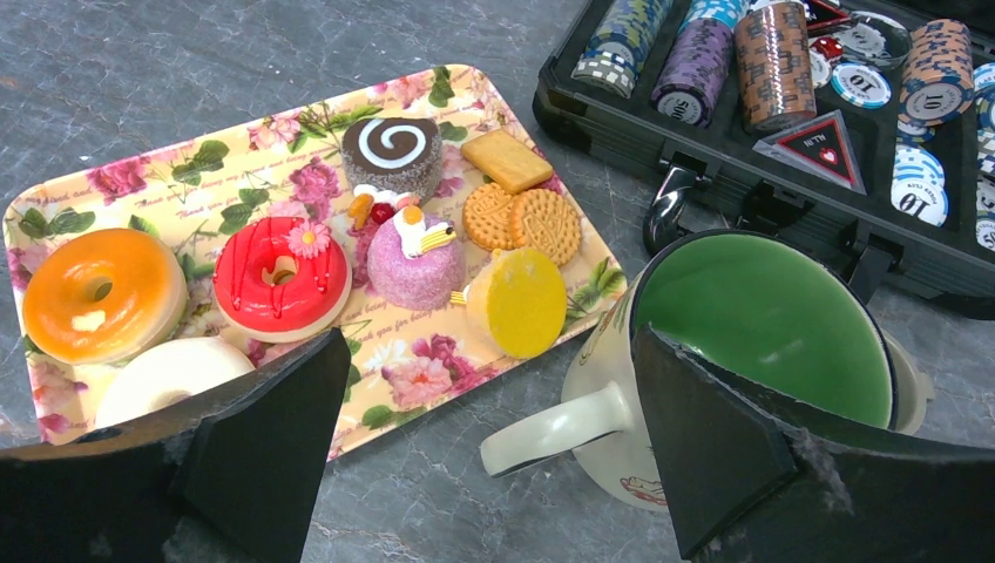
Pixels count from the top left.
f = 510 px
Question: Suppose the green-lined mug leans over sideways onto the swirl cake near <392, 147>. Which side of the green-lined mug should be propped, left or right, camera's view?
Answer: Left.

Question: If you spun the picture half a turn, which of the red donut or the swirl cake would sit higher in the frame?
Answer: The red donut.

Question: To drag the floral tray near <184, 192> toward the middle of the image, which side of it do you hold, left or right?
Answer: Right.

Question: So that the arms' paths don't cross, which object should the left-hand arm in the image handle, the green-lined mug or the orange biscuit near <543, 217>?
Answer: The orange biscuit.

Question: Looking from the bottom of the picture upward, is the swirl cake seen later than the green-lined mug?
Answer: Yes.

Question: Suppose I rotate this shot 90° counterclockwise to make it portrait. Will the red donut sit higher or lower in the frame than the orange biscuit?
Answer: Lower.

